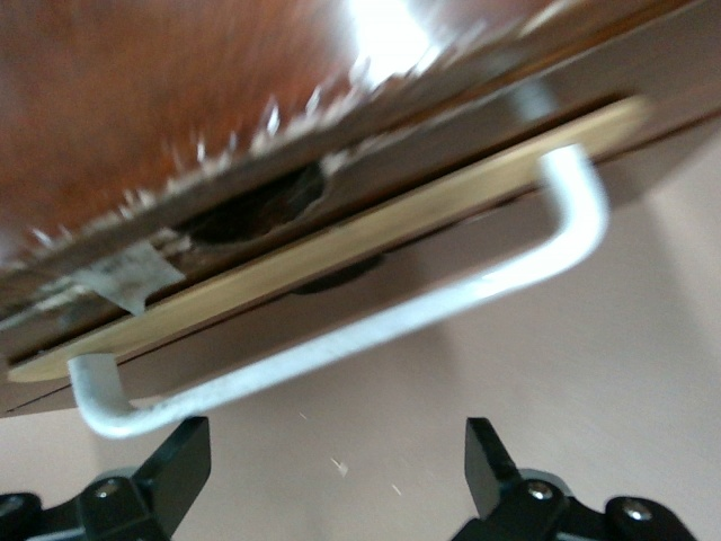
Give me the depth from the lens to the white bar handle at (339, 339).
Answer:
11.6 centimetres
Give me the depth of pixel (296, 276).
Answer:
13.0 centimetres
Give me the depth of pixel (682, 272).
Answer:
25.0 centimetres
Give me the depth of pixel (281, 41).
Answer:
7.8 centimetres
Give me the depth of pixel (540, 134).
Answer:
10.5 centimetres
